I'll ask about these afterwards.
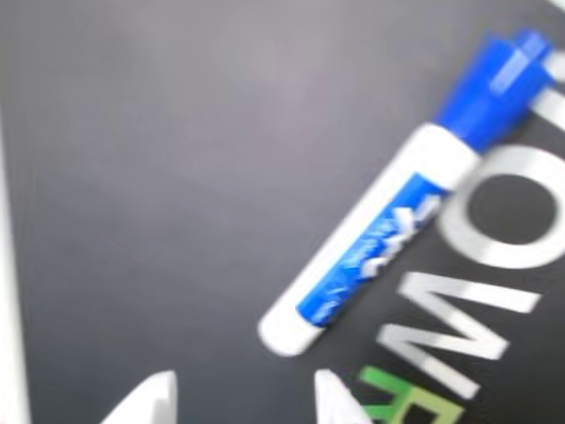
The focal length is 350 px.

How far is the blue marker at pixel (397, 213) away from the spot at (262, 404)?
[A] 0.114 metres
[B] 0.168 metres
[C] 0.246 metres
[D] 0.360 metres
A
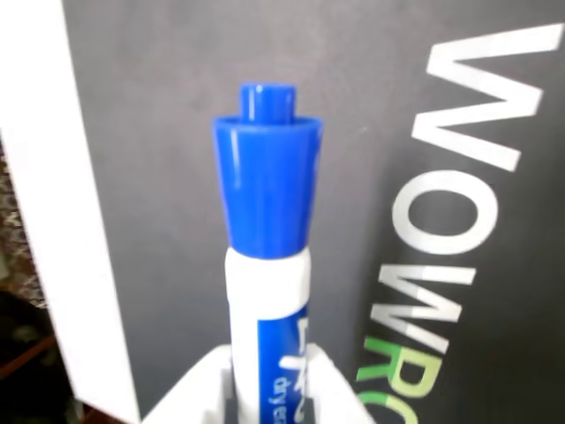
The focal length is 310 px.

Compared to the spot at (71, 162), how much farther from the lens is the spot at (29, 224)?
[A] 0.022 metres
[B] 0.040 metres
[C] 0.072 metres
B
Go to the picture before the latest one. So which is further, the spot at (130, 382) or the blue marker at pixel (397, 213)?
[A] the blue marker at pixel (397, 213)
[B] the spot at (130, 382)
B
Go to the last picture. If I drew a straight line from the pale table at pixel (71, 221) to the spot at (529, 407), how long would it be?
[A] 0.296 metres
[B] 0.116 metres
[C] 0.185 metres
A
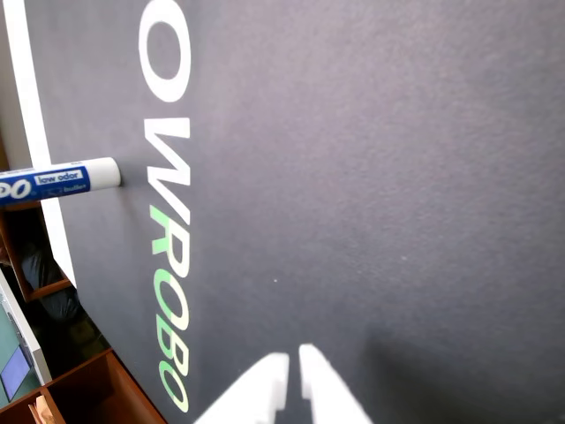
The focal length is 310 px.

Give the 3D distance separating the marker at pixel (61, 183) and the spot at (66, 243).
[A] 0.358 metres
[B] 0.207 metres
B
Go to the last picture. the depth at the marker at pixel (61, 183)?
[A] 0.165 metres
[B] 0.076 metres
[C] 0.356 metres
A
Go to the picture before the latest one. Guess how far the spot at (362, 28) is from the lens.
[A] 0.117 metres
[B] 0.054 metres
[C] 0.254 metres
A
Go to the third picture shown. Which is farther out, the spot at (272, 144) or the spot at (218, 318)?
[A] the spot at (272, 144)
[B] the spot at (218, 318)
B
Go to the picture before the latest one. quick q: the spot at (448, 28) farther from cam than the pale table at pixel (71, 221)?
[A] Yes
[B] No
B
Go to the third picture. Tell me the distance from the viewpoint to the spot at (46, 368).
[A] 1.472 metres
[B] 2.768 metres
A
